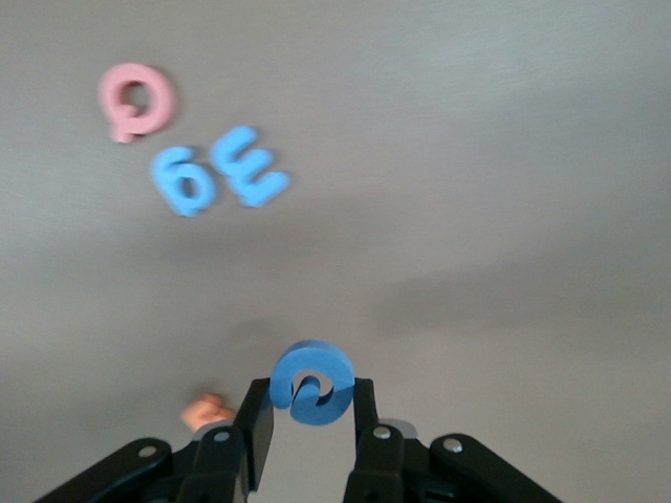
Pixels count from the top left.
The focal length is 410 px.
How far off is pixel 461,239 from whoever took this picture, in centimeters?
about 21.7 centimeters
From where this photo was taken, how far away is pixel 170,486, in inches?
about 4.1 inches
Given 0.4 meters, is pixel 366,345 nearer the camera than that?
yep
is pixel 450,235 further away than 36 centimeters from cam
nope
